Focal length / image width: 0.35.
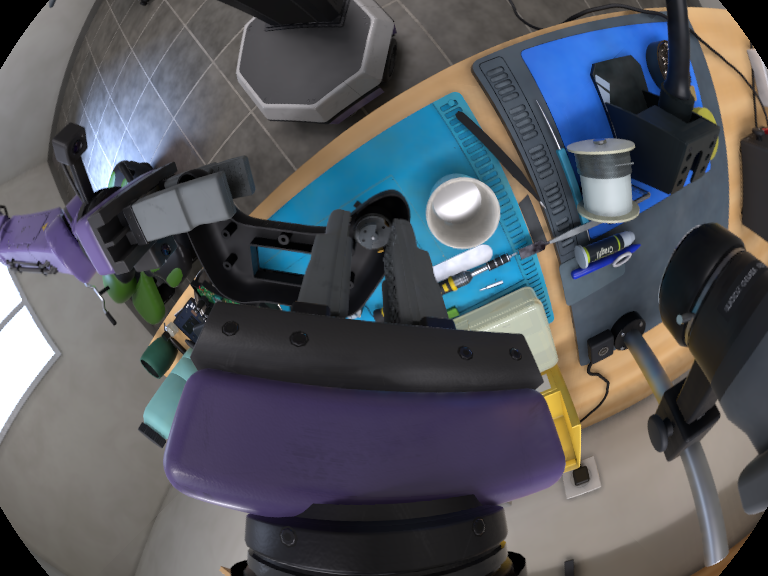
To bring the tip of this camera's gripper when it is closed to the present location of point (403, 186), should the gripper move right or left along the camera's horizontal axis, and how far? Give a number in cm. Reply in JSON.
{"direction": "right", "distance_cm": 2.7}

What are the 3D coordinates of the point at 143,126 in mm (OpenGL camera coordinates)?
(-1319, 885, -833)

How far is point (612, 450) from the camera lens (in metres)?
0.361

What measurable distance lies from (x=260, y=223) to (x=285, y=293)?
6.3 centimetres

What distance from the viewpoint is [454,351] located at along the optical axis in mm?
68

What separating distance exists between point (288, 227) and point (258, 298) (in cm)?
7.0

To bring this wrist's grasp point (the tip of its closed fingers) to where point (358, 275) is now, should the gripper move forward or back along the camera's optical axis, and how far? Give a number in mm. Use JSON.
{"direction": "forward", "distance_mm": 50}

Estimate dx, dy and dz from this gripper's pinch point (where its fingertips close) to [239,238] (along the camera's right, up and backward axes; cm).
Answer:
(-9.9, 0.7, -2.7)

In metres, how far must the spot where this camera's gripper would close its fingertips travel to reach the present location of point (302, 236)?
0.056

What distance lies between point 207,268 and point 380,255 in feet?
0.434

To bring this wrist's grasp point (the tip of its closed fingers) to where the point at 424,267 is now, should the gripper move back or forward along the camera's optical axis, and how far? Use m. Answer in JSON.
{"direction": "back", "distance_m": 0.039}

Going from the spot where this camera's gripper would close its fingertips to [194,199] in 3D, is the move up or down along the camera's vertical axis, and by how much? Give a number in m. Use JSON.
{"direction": "up", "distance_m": 0.021}

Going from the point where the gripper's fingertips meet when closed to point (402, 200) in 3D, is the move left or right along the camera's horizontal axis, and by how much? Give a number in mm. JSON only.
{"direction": "right", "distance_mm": 20}

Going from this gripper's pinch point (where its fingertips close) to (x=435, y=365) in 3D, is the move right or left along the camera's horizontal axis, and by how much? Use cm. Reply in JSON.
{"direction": "right", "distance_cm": 2.2}

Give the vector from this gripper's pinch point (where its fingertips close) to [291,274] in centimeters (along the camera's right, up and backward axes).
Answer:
(-6.3, -1.9, -5.0)

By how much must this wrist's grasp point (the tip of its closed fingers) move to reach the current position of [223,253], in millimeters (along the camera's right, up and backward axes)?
(-118, -3, -34)

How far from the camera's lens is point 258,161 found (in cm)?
94.3

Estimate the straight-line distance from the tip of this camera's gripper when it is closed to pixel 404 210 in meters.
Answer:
0.027

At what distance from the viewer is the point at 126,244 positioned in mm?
127

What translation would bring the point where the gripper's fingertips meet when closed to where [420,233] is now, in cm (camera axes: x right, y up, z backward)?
(4.5, 2.4, -10.9)
